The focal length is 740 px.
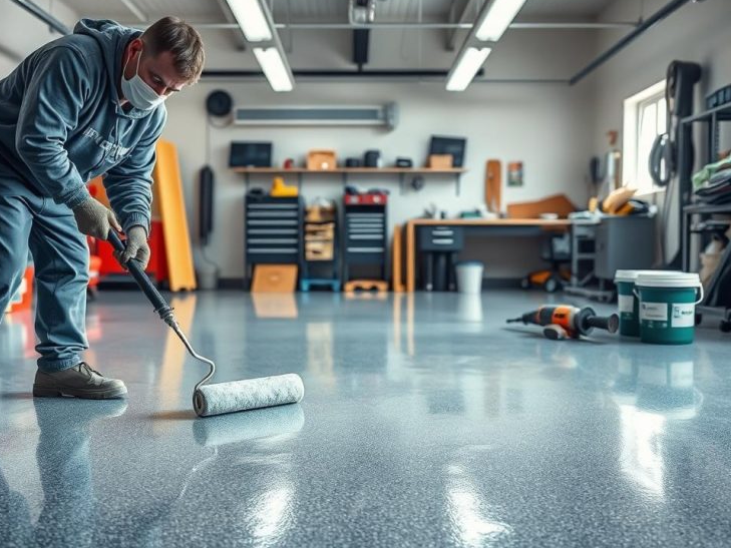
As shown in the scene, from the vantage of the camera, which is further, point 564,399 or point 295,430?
point 564,399

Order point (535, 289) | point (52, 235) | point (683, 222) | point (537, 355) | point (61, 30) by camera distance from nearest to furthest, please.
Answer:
point (52, 235) < point (537, 355) < point (683, 222) < point (61, 30) < point (535, 289)

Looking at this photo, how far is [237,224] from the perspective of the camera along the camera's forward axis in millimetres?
9248

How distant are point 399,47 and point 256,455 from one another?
825 cm

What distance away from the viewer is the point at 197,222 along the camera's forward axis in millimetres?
9230

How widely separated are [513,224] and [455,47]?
96.9 inches

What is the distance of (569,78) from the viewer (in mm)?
9118

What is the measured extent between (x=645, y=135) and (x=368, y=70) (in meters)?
3.31

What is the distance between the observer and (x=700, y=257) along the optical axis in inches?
222

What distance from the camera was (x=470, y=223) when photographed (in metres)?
8.35

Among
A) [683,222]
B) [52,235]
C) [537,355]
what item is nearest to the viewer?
[52,235]

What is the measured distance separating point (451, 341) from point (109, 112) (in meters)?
2.24

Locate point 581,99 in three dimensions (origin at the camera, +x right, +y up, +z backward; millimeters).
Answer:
(2651, 2145, -9171)

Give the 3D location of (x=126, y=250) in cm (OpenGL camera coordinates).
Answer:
(-67, 6, -210)

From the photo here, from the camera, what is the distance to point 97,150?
2.14 m

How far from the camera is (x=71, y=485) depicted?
1426 mm

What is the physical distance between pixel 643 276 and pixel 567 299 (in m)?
3.56

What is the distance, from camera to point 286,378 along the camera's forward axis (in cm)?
218

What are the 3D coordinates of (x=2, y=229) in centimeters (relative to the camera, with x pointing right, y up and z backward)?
(-102, 12, -208)

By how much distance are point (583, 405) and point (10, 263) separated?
171 centimetres

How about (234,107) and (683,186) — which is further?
(234,107)

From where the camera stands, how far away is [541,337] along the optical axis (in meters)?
3.96

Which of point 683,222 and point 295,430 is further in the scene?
point 683,222
